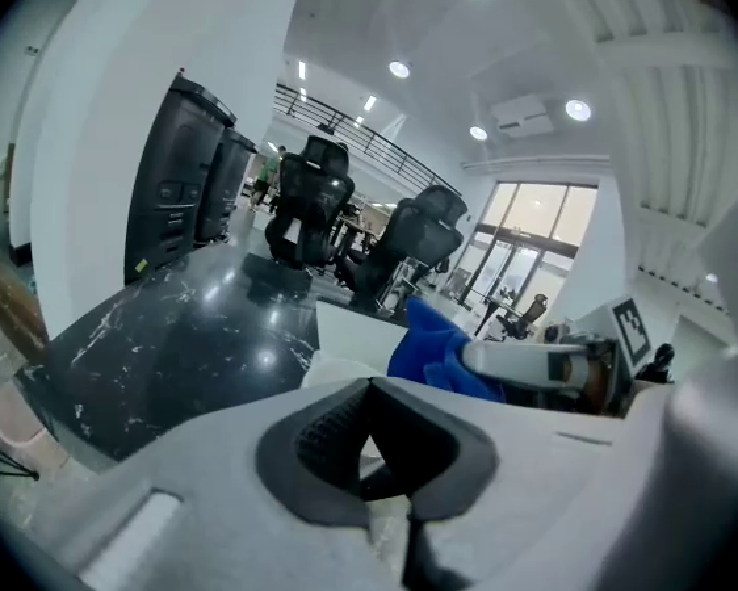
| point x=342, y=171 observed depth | 39 inches |
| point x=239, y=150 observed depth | 46 inches |
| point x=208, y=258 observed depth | 13 inches |
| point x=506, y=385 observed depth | 5 inches |
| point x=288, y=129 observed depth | 160 inches |
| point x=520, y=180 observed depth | 184 inches |
